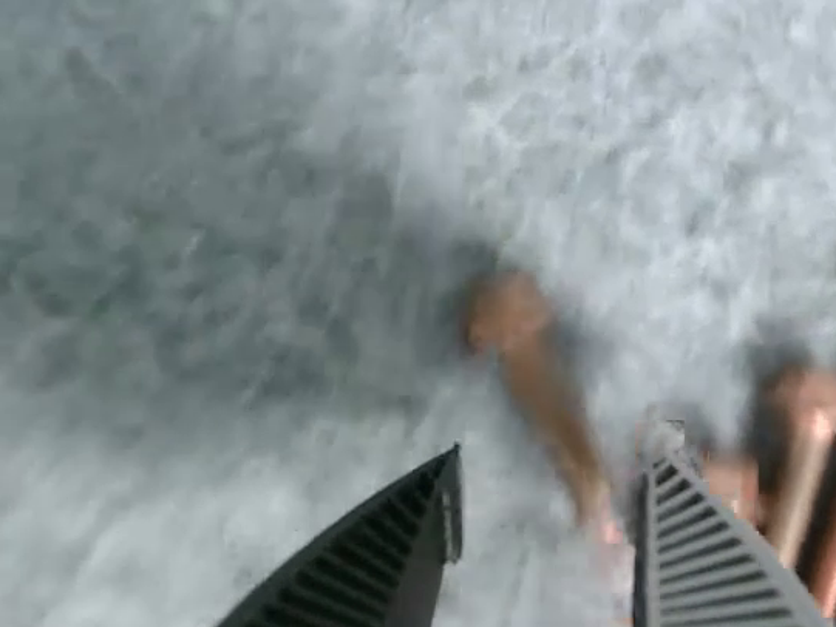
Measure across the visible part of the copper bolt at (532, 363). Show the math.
True size ≈ 4.8 cm
Opposite edges: (486, 286), (609, 492)
Size in the image = √((609 - 486)² + (492 - 286)²) = 240 px
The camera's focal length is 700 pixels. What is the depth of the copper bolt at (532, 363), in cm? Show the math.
Depth = focal length × true size / size in the image = 700 × 4.8 / 240 = 14.0 cm
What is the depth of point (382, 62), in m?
0.131
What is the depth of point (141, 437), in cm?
12.4
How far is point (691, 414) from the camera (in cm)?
14.2
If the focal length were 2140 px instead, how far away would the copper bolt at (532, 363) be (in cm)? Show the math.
Depth = focal length × true size / size in the image = 2140 × 4.8 / 240 = 42.8 cm
